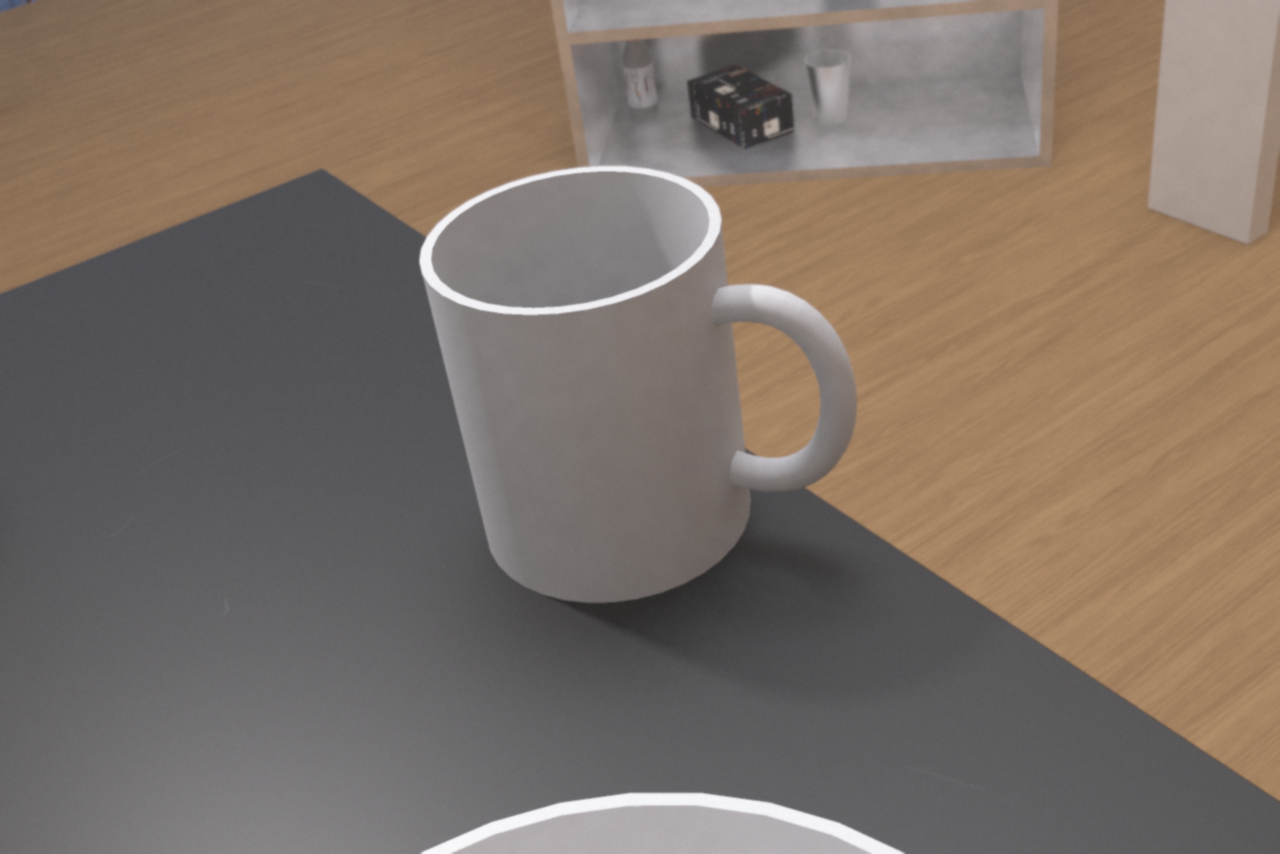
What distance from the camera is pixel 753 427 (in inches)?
64.73

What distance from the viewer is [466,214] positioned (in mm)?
413

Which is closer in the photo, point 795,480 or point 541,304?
point 795,480

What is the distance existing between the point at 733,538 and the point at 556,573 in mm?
54

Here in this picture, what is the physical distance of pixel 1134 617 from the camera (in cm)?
132.8

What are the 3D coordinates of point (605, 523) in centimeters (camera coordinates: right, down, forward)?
(-1.0, 2.7, 39.8)

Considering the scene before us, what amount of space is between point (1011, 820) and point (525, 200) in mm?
218

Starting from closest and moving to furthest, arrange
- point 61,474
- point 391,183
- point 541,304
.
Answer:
point 541,304, point 61,474, point 391,183

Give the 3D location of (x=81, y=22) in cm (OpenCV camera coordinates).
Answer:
(-124.0, -89.8, 320.2)

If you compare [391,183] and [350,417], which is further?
[391,183]

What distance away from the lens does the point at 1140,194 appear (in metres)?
1.97

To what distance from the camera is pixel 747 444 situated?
1619 mm

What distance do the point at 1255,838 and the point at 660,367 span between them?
0.587 feet

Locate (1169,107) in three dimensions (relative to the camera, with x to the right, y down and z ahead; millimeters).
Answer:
(672, -405, 1830)

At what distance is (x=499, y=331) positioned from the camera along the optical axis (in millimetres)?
366

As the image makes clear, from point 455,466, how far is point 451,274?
0.290ft

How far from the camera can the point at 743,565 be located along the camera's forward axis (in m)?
0.42

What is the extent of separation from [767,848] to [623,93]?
2.21 meters

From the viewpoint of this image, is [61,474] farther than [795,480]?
Yes

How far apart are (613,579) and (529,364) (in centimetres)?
7.5

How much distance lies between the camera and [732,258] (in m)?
1.97

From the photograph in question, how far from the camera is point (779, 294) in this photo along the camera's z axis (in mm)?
378

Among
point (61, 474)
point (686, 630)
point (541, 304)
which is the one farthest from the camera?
point (61, 474)
